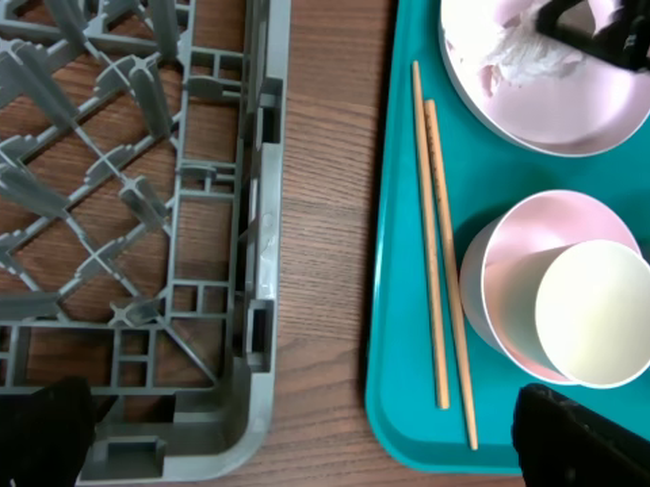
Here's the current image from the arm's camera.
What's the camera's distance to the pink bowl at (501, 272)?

10.7 in.

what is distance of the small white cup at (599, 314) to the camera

9.3 in.

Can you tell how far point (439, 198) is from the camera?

12.3 in.

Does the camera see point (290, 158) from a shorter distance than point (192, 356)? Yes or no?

No.

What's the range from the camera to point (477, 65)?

12.7 in.

